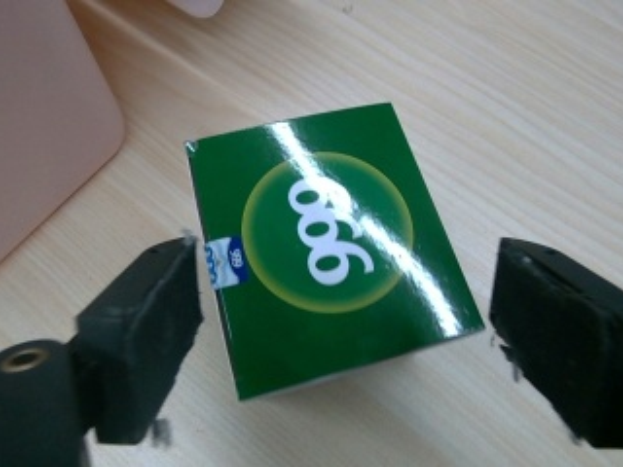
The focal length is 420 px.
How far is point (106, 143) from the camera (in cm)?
21.1
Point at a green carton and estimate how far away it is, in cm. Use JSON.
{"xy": [343, 294], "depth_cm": 12.7}
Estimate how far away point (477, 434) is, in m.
0.187
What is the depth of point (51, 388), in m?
0.056
